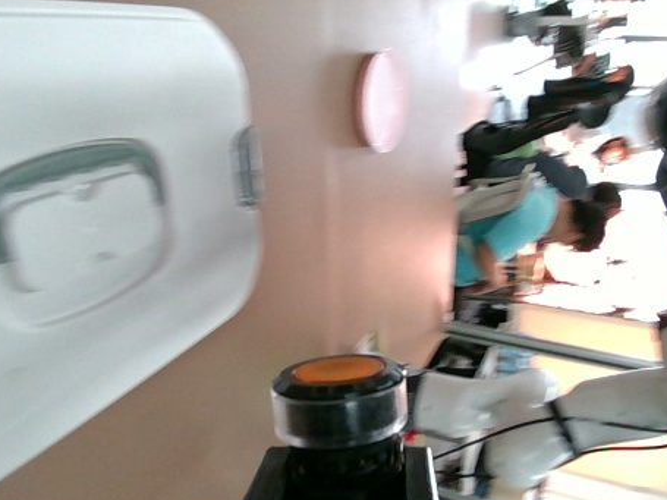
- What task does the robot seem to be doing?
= Handling objects on a tabletop
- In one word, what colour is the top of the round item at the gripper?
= Orange
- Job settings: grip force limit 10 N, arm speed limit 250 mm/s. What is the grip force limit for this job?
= 10 N
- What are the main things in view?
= White plastic container, pink round object, robot arm, people, orange-topped cylinder
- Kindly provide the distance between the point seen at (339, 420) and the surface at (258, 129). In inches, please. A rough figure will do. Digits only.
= 26
